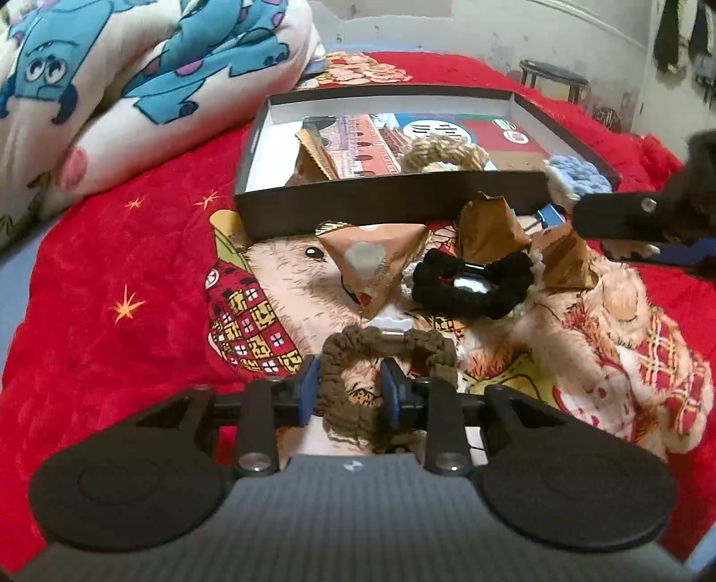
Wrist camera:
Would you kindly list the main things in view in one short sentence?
In view are several scrunchies, some brown paper packets, an open box, a red blanket, a white and blue bedding item, a stool and a gripper.
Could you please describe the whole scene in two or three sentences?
A gripper is positioned over a bed covered with a red blanket printed with bears. Scrunchies and brown triangular packets lie on the blanket, and behind them is an open box with a dark rim holding more items. White bedding with blue cartoon characters is on the left, and a worn pale wall with a stool in front is in the background.
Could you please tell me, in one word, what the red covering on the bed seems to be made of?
Fabric
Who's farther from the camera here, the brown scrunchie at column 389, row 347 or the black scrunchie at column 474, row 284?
black scrunchie
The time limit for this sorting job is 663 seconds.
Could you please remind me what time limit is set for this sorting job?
The time limit for this sorting job is 663 seconds.
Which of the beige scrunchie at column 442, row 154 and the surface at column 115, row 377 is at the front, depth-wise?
surface at column 115, row 377
